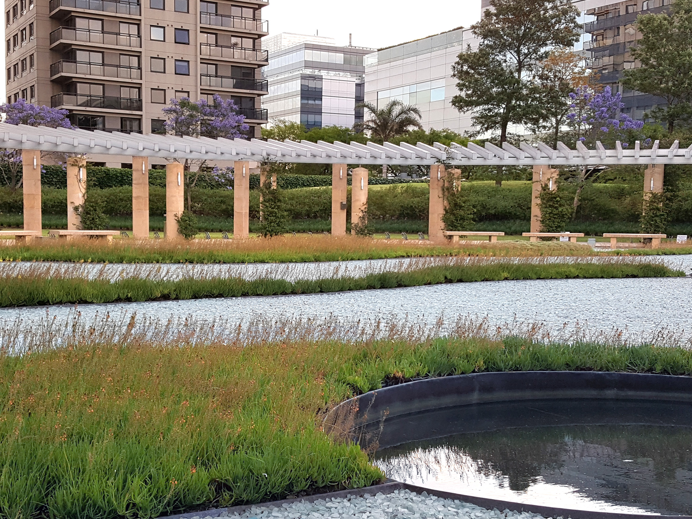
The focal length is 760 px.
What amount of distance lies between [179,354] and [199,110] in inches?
1393

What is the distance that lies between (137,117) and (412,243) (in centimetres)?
3405

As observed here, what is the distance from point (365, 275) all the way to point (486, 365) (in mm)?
6701

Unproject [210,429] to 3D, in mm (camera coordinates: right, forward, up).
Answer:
(-803, 4562, -1013)

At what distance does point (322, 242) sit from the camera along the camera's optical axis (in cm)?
1860

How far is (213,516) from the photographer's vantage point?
3.78 m

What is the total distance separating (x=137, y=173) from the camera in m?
24.2

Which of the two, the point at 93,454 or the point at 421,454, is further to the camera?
the point at 421,454

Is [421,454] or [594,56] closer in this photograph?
[421,454]

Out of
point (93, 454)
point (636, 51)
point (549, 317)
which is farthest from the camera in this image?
point (636, 51)

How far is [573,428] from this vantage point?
242 inches

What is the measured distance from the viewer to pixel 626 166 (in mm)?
29177

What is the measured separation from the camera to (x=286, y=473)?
13.4 ft

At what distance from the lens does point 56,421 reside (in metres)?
4.44

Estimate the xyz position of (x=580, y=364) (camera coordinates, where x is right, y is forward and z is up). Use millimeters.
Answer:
(2215, 7058, -994)

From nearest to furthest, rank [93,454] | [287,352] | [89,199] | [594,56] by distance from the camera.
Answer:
1. [93,454]
2. [287,352]
3. [89,199]
4. [594,56]

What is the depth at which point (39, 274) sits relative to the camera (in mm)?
11272

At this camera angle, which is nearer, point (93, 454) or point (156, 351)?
point (93, 454)

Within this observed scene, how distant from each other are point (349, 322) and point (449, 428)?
9.71ft

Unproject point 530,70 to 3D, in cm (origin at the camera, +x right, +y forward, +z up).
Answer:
(863, 3542, 883)

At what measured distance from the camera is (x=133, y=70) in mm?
51043

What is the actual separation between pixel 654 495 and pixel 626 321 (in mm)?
5329

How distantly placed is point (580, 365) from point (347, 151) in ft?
65.4
